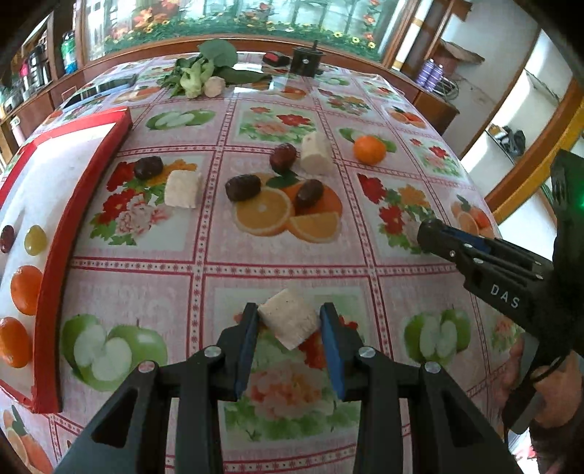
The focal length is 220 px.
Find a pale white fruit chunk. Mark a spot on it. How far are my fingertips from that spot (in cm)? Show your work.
Where the fingertips would meet: pixel (288, 309), depth: about 13.1 cm
Pale white fruit chunk: pixel (288, 318), depth: about 10.4 cm
Ahead = object depth - fingertip depth = 10.4 - 13.1 = -2.7 cm
Right of the fingertips: about 0.0 cm
Down from the fingertips: about -0.3 cm
Distance = sqrt(ahead^2 + right^2 + down^2) = sqrt((-2.7)^2 + 0.0^2 + (-0.3)^2) = 2.7 cm
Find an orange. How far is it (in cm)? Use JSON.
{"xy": [369, 149], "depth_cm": 20.3}
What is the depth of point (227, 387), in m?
0.061
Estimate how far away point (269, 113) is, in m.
0.237
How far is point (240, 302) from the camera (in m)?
0.128
